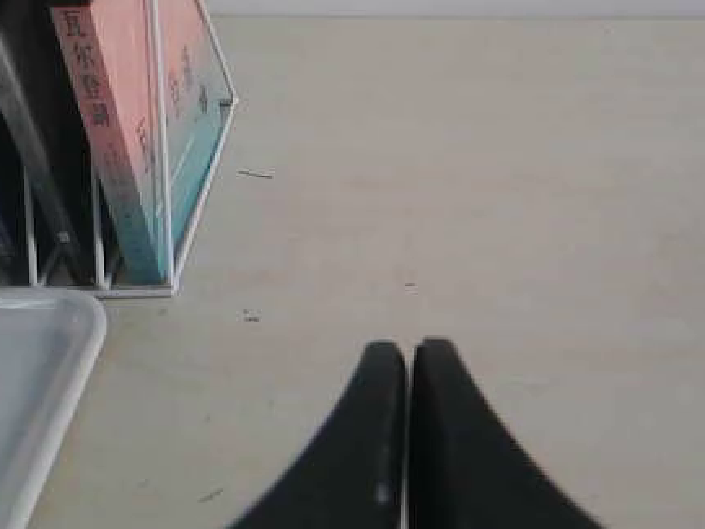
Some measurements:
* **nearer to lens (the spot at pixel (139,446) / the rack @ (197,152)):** The spot at pixel (139,446)
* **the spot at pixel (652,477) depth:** 31cm
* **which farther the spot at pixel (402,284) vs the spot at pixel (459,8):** The spot at pixel (459,8)
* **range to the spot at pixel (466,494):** 8cm
